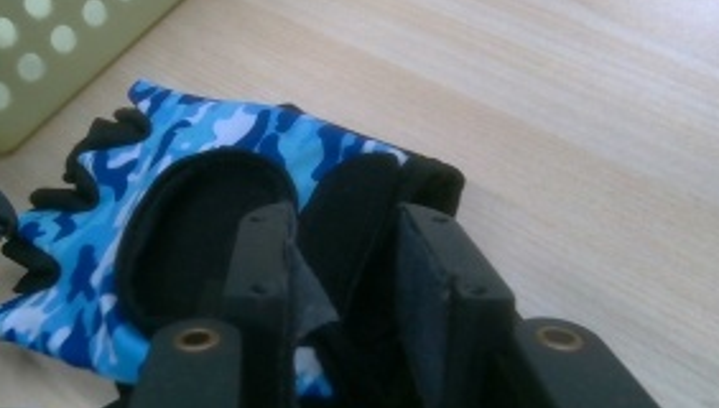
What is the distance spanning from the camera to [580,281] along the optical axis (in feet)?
0.48

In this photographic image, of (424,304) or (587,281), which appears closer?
(424,304)

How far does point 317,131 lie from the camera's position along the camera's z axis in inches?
5.44

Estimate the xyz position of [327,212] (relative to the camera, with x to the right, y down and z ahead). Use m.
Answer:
(-0.007, 0.002, 0.114)

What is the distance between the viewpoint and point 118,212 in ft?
0.48

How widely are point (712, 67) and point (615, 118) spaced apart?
3.3 cm

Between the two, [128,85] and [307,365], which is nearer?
[307,365]

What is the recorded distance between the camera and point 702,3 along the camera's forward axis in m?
0.19

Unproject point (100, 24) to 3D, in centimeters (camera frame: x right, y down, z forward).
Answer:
(-9.5, -6.6, 19.3)

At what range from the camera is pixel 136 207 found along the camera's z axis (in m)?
0.13

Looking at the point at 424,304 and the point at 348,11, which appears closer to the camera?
the point at 424,304

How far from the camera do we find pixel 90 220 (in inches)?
5.77

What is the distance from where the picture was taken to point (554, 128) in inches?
6.67

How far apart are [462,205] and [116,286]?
0.09 metres

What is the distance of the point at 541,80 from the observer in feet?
0.59

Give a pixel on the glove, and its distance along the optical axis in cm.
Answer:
[189,161], 13.9 cm

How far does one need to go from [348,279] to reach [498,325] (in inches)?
1.46

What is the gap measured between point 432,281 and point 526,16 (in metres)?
0.14
